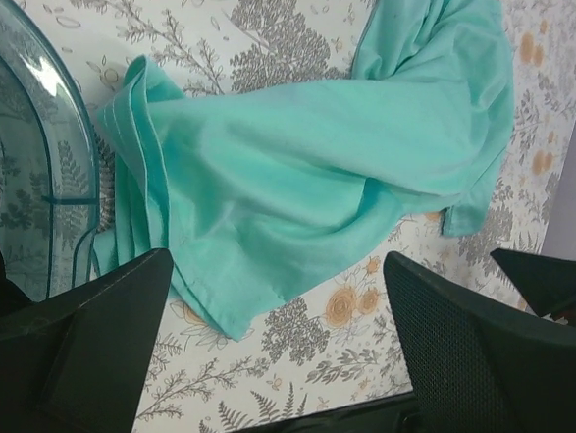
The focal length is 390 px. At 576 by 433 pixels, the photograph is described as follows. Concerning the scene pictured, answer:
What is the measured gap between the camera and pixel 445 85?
35.5 centimetres

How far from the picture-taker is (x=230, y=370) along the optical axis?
0.303 m

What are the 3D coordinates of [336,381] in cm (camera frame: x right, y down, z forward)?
(4.8, 16.6, 38.9)

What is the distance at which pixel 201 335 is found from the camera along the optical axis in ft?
0.922

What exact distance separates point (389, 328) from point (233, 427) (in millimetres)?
201

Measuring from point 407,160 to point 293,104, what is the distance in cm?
12.2

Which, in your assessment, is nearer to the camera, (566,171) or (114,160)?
(114,160)

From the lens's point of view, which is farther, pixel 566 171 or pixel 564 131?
pixel 566 171

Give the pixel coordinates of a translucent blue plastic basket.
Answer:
(40, 185)

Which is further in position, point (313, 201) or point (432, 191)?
point (432, 191)

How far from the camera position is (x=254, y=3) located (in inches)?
10.19

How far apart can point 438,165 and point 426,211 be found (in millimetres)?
69

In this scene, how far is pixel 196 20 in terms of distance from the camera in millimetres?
237

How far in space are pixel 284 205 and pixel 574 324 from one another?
1.021ft

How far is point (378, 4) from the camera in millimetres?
329

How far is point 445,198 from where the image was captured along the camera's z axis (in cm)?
40.2

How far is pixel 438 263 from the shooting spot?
47.0 centimetres

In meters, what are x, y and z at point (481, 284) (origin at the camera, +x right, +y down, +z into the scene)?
(0.277, 0.097, 0.555)
